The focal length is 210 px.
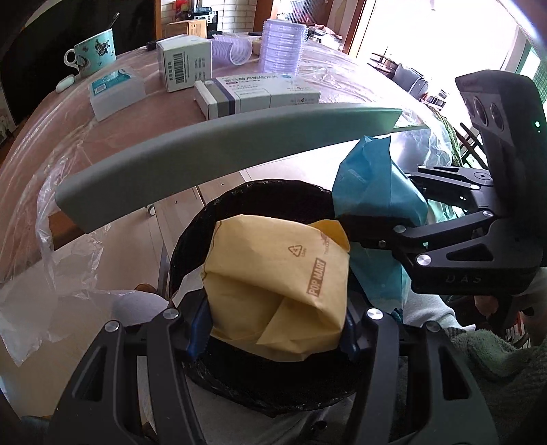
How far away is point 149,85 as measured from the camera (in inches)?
6.27

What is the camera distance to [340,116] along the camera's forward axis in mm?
137

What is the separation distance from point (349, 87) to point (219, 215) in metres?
0.22

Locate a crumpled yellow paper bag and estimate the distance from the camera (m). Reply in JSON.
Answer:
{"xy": [277, 288], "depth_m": 0.072}

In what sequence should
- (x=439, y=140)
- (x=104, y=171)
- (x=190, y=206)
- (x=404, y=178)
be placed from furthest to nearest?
(x=190, y=206)
(x=439, y=140)
(x=404, y=178)
(x=104, y=171)

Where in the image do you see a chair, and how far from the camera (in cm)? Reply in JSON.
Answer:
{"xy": [219, 147], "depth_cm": 10.8}

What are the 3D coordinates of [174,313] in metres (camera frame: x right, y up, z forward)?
(-0.039, -0.036, 0.073)

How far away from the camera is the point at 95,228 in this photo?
3.74 inches

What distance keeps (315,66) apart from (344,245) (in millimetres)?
277

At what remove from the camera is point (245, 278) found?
3.05 inches

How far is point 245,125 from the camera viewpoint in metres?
0.11

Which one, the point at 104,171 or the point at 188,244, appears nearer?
the point at 104,171

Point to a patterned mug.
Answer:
(94, 51)

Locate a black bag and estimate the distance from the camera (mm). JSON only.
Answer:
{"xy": [260, 195], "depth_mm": 234}

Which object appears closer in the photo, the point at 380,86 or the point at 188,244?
the point at 188,244

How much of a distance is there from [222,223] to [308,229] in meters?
0.04

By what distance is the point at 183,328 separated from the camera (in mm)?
70

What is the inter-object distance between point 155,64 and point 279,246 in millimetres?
309

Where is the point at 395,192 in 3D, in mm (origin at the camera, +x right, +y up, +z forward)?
(67, 17, 99)

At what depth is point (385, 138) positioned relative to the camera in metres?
0.10

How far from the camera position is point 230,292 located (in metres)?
0.08
